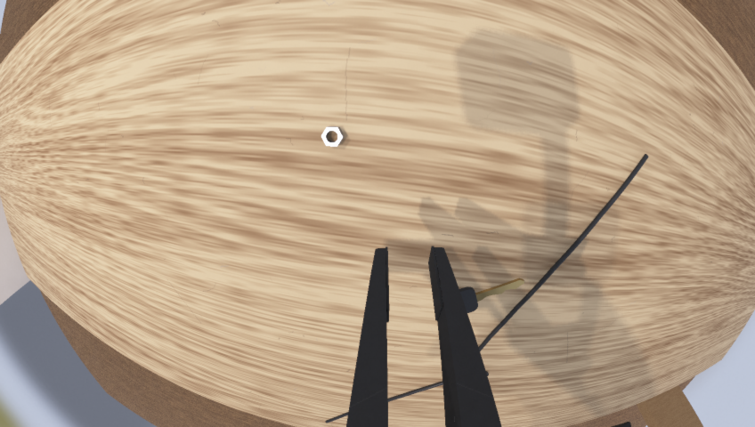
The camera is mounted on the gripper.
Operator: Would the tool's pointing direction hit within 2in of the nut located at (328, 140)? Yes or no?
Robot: yes
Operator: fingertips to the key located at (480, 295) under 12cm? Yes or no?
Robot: yes
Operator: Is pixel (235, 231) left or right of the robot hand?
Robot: Left.
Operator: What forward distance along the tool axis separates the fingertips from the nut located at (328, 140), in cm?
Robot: About 6.1cm, forward only.
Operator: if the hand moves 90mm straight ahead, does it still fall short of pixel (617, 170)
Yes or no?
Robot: no
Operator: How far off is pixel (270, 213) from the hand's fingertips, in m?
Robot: 0.095m away.
